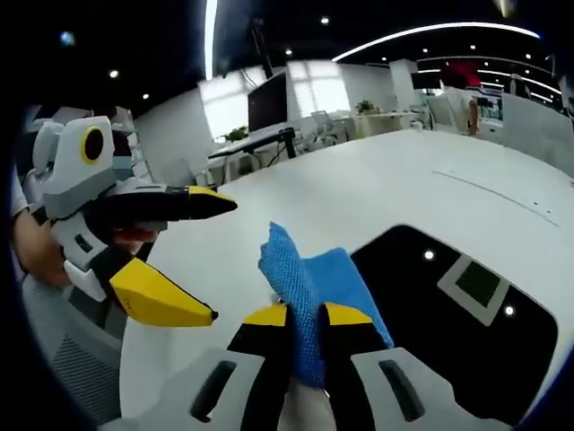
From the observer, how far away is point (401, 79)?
375.6 centimetres

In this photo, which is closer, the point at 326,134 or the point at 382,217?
the point at 382,217

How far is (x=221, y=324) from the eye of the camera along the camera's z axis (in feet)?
0.452

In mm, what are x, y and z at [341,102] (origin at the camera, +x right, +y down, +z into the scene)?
(1142, -3090, 4182)

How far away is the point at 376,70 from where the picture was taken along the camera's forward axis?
3965mm

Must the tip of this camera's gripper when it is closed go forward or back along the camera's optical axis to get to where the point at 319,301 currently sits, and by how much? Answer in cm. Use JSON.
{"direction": "back", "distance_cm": 2.0}

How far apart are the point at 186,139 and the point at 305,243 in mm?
4347

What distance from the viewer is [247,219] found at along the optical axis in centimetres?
30.1

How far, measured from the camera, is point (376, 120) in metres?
2.888

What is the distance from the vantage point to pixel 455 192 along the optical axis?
0.708 feet

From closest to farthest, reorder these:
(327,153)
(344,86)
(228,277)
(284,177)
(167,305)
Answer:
(167,305), (228,277), (284,177), (327,153), (344,86)

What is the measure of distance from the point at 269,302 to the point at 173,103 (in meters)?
4.716

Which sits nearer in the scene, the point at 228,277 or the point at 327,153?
the point at 228,277

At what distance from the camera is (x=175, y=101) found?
291.9 centimetres

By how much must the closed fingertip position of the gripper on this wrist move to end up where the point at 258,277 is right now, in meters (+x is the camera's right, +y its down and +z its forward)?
(-0.050, 0.001, 0.055)

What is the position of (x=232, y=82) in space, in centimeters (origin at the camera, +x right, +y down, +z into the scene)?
(-144.2, -308.4, 320.6)

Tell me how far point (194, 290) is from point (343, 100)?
17.430 feet

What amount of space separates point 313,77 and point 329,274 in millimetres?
5161

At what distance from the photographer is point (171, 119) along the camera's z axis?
3055 millimetres

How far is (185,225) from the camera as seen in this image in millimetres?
358

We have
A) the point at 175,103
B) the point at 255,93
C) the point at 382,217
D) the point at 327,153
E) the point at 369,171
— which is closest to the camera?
the point at 382,217

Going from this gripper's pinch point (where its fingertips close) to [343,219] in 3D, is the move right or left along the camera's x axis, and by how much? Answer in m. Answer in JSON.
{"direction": "right", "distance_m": 0.047}

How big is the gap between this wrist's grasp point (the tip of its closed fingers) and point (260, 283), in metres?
0.066

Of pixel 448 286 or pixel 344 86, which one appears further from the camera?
pixel 344 86

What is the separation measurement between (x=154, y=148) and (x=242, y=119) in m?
2.124

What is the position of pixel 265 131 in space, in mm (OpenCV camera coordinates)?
(-139, -380, 736)

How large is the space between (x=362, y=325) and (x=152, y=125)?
4.830 meters
